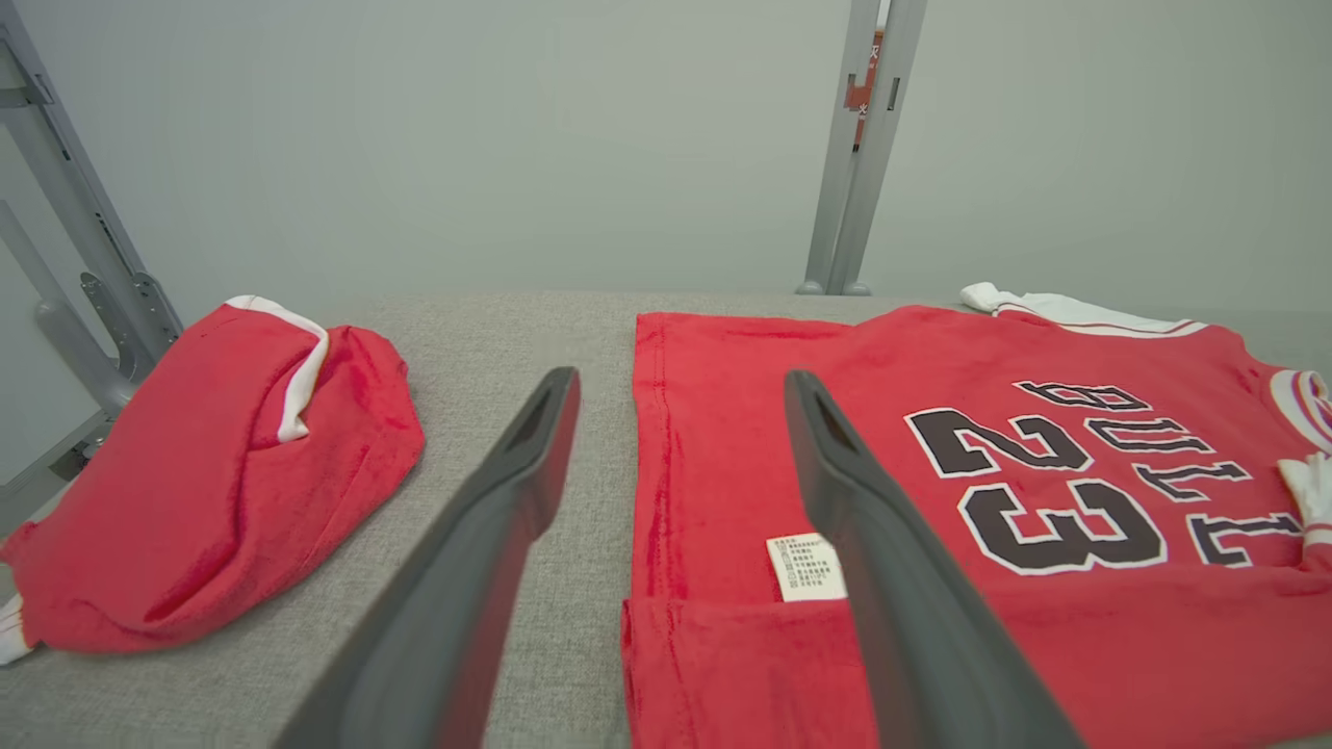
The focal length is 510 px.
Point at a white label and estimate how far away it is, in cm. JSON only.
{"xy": [801, 566], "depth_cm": 19.8}
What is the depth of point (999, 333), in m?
0.335
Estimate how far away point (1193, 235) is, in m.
0.664
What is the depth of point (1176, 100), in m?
0.574
